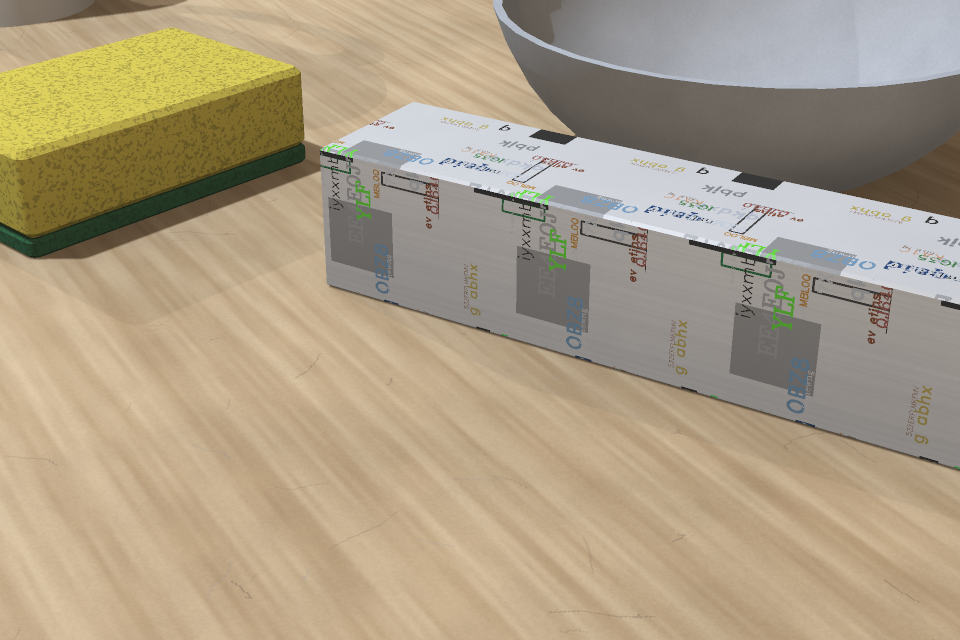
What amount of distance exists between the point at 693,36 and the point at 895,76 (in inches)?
3.01

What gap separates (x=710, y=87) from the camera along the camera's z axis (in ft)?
1.382

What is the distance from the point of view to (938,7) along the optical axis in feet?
1.742

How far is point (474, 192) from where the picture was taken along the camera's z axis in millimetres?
389

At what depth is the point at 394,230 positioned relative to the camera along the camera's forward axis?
0.409 meters

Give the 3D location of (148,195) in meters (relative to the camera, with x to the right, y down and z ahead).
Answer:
(-0.103, -0.039, 0.471)

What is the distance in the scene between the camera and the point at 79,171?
1.470ft

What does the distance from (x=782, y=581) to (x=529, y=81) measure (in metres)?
0.222

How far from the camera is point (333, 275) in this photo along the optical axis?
1.404 feet

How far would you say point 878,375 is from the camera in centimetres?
34.7

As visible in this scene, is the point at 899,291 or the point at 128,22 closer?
the point at 899,291

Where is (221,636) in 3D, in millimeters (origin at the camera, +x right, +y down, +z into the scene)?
(-50, 62, 295)

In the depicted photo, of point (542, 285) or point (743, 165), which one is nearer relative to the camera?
point (542, 285)

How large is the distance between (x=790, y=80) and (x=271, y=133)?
193mm

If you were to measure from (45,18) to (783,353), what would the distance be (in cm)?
42.5

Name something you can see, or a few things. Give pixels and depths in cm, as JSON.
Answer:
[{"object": "sponge", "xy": [137, 134], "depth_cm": 46.0}]

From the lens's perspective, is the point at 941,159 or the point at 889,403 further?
the point at 941,159

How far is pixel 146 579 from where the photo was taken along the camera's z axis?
311 mm
